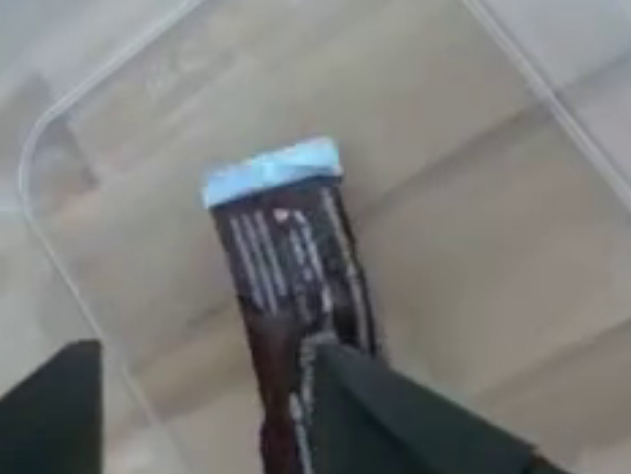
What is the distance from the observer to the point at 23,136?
22.7 centimetres

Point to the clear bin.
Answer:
(624, 163)

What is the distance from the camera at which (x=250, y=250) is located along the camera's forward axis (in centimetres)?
19.0

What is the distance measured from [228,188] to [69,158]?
0.056 metres

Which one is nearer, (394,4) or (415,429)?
(415,429)

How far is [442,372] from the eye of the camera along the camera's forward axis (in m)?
0.208

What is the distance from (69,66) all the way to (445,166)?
3.91 inches

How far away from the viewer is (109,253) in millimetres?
221

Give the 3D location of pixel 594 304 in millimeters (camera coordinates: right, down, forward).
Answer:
(58, 14, 204)

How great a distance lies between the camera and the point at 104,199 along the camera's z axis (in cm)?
22.2

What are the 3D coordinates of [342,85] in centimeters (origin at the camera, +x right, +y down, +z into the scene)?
(0.5, -3.6, 21.5)

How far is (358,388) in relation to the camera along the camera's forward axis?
9.4 cm

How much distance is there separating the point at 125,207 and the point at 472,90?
0.087m

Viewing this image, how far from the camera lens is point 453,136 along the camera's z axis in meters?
0.210

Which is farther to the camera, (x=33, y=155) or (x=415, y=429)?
(x=33, y=155)

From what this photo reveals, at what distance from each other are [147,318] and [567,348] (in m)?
0.096

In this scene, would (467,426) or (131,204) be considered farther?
(131,204)

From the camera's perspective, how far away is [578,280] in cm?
20.5
